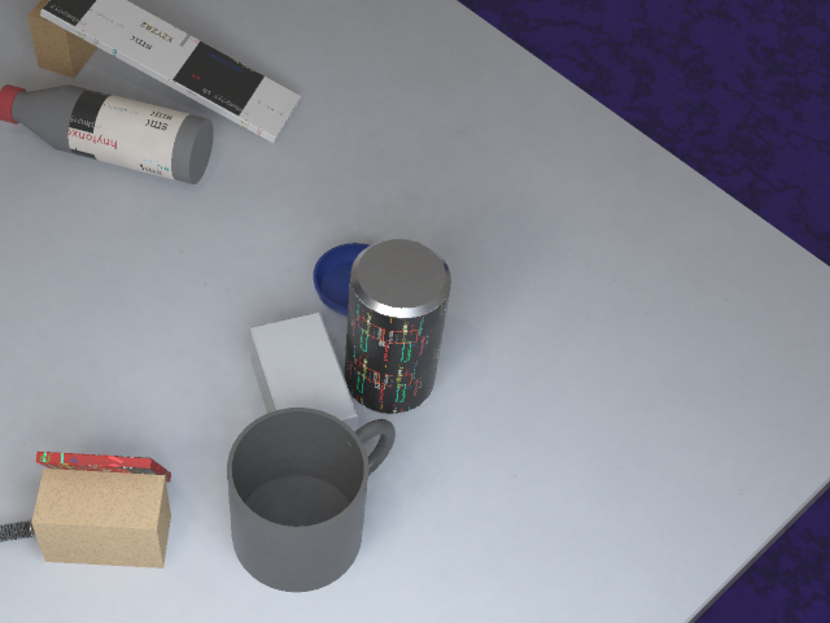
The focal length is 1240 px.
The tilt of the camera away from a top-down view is 38 degrees.
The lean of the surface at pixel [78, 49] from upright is 0 degrees.
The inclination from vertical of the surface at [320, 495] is 90 degrees.
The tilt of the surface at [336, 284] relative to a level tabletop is 0 degrees.
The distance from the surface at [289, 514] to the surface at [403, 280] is 17 centimetres.
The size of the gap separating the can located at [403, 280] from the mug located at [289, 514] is 4 centimetres.
